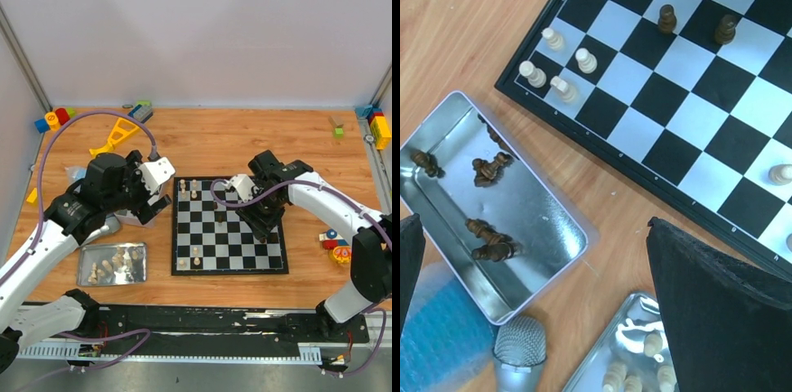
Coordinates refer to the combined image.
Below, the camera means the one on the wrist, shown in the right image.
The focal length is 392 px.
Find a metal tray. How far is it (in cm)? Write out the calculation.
Location: (555, 231)
Edges: (416, 130), (545, 285)
Apparent span = sqrt((545 - 416)**2 + (285 - 130)**2) = 202 px
Actual span ~ 19.6 cm
Depth = focal length * actual span / apparent span = 392 * 19.6 / 202 = 38.0 cm
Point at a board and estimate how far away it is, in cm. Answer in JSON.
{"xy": [737, 94], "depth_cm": 30.8}
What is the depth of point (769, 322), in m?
0.07
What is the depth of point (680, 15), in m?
0.33
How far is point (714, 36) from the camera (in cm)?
31.5
